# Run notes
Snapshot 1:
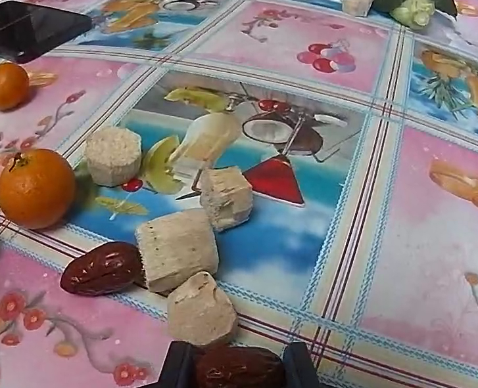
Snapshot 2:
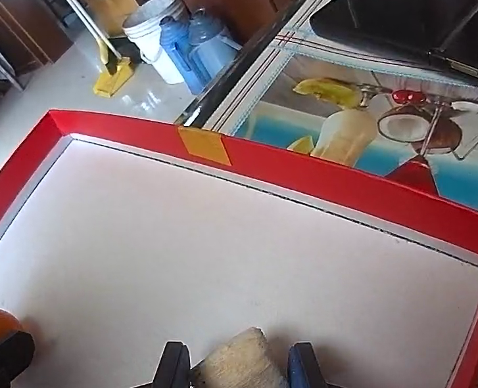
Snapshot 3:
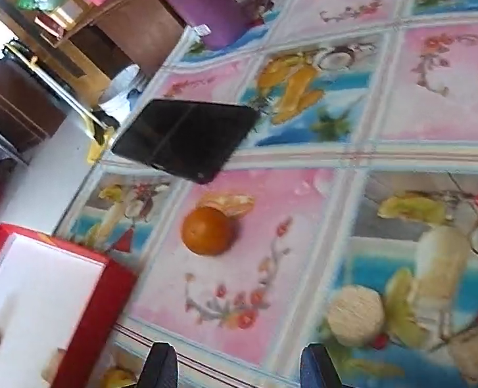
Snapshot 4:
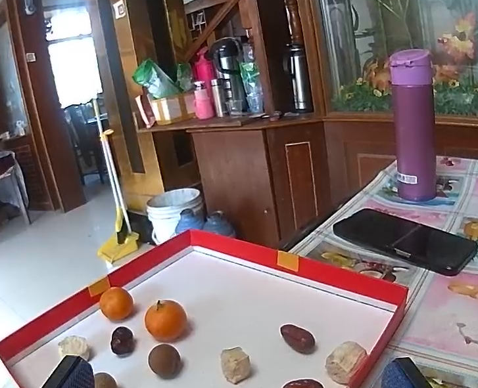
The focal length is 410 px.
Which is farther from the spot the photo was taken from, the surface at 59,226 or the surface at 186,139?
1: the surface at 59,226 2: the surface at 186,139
1: the surface at 59,226
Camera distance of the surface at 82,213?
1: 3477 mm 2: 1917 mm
1: 3477 mm
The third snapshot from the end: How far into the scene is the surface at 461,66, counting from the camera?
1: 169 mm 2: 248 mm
1: 169 mm
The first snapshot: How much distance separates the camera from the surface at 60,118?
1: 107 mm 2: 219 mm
2: 219 mm
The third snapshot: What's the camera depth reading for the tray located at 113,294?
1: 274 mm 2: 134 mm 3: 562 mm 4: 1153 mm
1: 274 mm
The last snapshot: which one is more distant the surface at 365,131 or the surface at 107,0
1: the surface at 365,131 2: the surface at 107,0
2: the surface at 107,0
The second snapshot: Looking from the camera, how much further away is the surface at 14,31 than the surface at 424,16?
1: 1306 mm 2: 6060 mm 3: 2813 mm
3: 2813 mm
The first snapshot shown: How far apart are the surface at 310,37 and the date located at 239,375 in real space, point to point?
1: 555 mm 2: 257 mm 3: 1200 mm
2: 257 mm
